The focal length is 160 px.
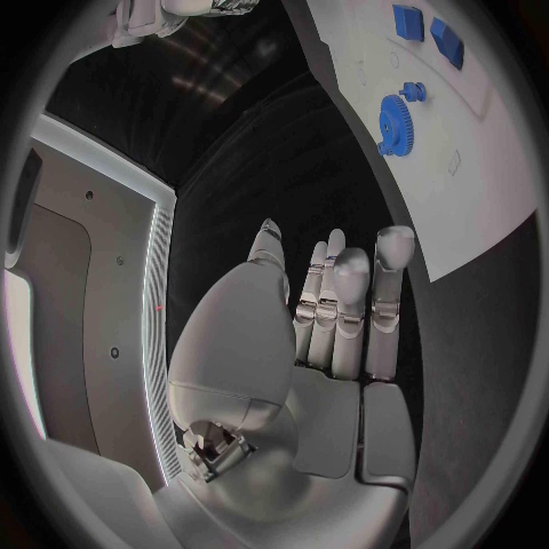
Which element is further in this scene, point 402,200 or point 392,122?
point 402,200

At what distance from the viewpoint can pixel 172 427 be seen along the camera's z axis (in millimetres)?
927

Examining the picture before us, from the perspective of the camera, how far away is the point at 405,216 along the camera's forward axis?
0.200m

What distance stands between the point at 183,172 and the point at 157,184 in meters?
0.283

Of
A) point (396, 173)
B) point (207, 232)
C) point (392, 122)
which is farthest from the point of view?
point (207, 232)

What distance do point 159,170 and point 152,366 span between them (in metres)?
1.403

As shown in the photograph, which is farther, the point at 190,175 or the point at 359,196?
the point at 190,175

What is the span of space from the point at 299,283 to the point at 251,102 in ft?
3.642

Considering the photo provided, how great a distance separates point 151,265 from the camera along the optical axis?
3.574 ft

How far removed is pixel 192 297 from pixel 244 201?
0.578 metres

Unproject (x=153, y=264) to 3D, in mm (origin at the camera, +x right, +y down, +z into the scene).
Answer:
(-1057, -72, 1109)

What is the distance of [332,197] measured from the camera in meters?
0.499

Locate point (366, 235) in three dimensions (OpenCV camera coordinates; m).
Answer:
(0.298, -0.107, 0.469)

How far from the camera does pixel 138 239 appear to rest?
3.307ft

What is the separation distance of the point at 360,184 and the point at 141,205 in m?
1.620

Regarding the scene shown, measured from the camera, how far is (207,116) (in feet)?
2.857

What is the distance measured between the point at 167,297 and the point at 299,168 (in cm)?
129.8

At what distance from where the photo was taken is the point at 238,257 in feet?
2.406

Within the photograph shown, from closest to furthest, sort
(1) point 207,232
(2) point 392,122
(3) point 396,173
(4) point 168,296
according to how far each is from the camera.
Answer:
(2) point 392,122 → (3) point 396,173 → (1) point 207,232 → (4) point 168,296

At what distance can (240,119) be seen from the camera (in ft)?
3.137

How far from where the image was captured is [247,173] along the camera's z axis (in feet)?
2.606

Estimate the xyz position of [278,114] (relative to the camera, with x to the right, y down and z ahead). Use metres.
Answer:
(0.009, -0.751, 0.741)

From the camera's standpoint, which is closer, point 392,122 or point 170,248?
point 392,122
